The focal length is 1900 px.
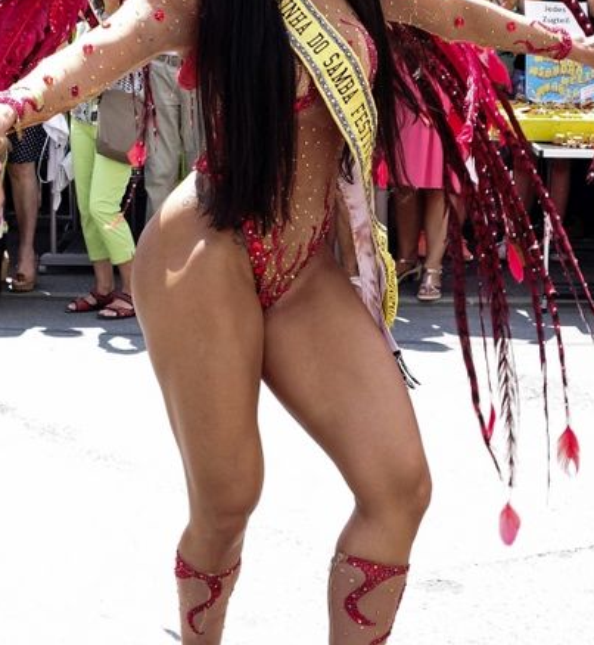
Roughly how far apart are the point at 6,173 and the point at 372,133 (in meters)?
6.63

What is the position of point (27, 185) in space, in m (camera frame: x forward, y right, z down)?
(9.87, -1.40, -0.71)

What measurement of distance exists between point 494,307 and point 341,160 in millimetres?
676

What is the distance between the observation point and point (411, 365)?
8.14m

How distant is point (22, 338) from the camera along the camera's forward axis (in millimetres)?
8488

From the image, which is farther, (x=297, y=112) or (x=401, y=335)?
(x=401, y=335)

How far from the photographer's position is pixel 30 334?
28.2 ft

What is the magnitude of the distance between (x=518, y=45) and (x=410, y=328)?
17.6 ft

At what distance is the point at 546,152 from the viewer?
32.0 feet

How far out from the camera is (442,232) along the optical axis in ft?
32.0

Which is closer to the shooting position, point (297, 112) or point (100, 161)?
point (297, 112)

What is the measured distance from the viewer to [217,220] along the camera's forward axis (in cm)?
340

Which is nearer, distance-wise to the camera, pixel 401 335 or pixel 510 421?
pixel 510 421

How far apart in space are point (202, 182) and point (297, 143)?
0.61ft

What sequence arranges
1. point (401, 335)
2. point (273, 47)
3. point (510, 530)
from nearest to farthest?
point (273, 47) < point (510, 530) < point (401, 335)

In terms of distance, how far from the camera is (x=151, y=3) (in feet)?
11.0

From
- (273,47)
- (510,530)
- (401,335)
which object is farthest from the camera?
(401,335)

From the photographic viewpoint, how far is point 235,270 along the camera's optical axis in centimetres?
342

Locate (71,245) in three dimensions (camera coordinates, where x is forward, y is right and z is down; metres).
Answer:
(11.34, -1.35, -0.46)

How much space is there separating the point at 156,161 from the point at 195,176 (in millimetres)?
5760

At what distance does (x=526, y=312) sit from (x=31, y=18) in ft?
20.3

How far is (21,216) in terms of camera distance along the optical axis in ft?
32.6

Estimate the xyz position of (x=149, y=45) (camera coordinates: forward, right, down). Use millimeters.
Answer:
(3346, -259, -487)
